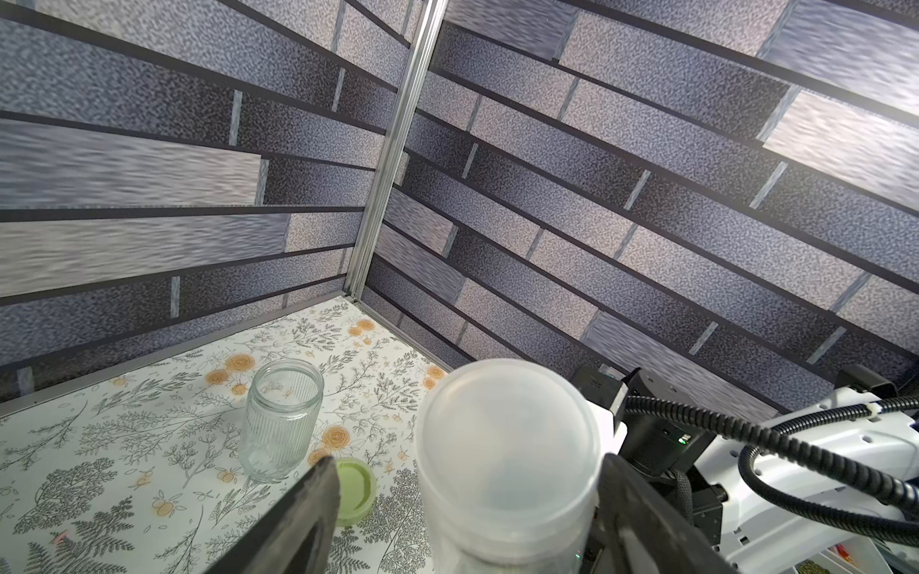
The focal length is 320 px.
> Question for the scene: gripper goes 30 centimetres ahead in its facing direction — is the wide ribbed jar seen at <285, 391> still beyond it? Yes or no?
No
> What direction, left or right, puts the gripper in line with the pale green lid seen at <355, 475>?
Left for the pale green lid seen at <355, 475>.
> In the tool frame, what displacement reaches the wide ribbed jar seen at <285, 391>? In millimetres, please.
Move the gripper 206 millimetres left, 182 millimetres down and 217 millimetres forward.
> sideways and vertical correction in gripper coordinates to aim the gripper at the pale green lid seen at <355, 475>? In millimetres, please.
In the tool frame, pointing the fingers straight at the pale green lid seen at <355, 475> calls for a shift of 152 millimetres left and 338 millimetres down.
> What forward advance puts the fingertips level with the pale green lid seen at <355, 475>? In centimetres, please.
Around 23 centimetres forward.
